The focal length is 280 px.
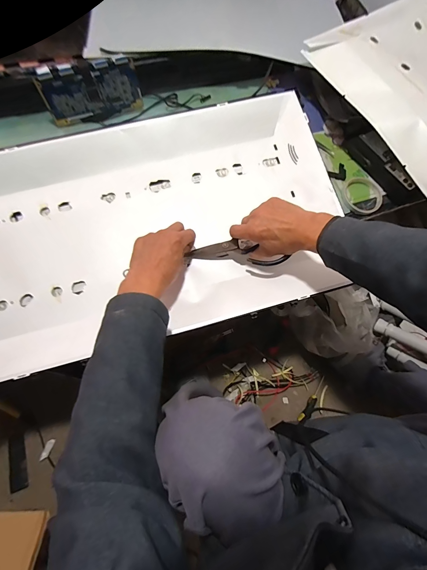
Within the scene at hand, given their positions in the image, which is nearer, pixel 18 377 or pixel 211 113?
pixel 18 377

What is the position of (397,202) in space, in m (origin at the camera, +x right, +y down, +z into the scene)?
(0.397, -0.177, 0.609)

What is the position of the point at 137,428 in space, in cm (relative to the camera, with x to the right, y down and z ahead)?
(-7.8, 14.6, 28.8)

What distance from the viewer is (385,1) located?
0.763m

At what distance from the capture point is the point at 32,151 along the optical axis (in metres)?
0.526

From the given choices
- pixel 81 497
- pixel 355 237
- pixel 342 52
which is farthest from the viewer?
pixel 342 52

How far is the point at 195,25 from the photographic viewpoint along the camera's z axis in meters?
0.786

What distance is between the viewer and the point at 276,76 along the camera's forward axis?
734 millimetres

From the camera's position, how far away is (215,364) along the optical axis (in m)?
0.747

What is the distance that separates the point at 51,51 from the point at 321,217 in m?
0.844

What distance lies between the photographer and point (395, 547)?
0.170 m

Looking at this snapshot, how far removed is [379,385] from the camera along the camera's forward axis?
2.173 feet

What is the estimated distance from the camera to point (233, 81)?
27.22 inches

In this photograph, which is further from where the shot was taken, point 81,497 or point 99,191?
point 99,191

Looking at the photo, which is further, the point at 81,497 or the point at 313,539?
the point at 81,497

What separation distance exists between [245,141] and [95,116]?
345 mm

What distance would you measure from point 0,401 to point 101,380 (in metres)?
0.532

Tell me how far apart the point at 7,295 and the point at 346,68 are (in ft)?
2.594

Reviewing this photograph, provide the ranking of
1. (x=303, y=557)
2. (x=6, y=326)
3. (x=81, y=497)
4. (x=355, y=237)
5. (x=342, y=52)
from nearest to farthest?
1. (x=303, y=557)
2. (x=81, y=497)
3. (x=355, y=237)
4. (x=6, y=326)
5. (x=342, y=52)

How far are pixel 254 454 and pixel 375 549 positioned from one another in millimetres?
109

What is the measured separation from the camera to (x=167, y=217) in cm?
53.2

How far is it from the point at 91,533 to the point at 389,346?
742 mm

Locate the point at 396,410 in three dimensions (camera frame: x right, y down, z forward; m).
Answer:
(0.415, 0.284, 0.639)
